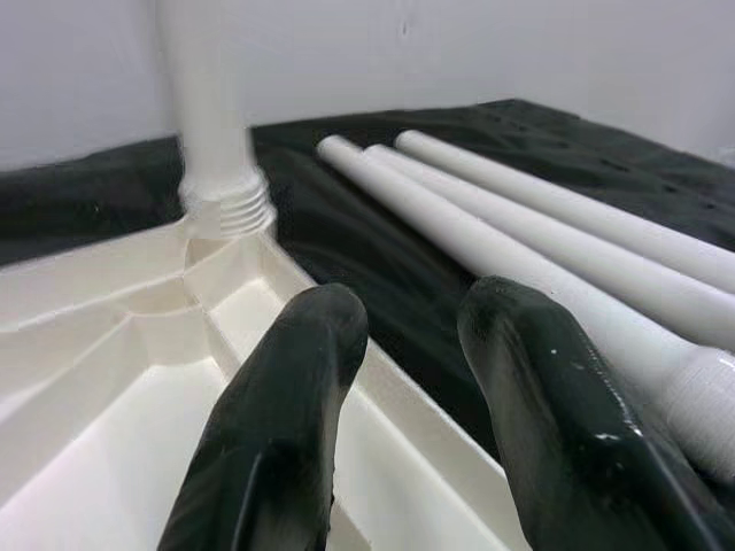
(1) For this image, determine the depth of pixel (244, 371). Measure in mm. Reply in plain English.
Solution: In camera coordinates, pixel (244, 371) has a depth of 68 mm.
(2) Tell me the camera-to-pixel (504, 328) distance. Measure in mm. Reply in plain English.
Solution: The distance between the lens and pixel (504, 328) is 77 mm.
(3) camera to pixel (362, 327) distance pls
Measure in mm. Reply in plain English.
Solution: Looking through the camera, pixel (362, 327) is about 91 mm away.
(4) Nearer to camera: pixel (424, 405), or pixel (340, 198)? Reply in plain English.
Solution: Looking at pixel (424, 405) and pixel (340, 198), what sits nearer the lens is pixel (424, 405).
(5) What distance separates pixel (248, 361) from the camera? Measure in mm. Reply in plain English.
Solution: Pixel (248, 361) has a depth from the camera of 69 mm.
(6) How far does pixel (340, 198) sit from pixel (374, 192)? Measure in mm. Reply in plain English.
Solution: Taking depth into account, pixel (374, 192) and pixel (340, 198) are 32 mm apart.
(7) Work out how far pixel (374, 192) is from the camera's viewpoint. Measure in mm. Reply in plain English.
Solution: Pixel (374, 192) has a depth from the camera of 411 mm.
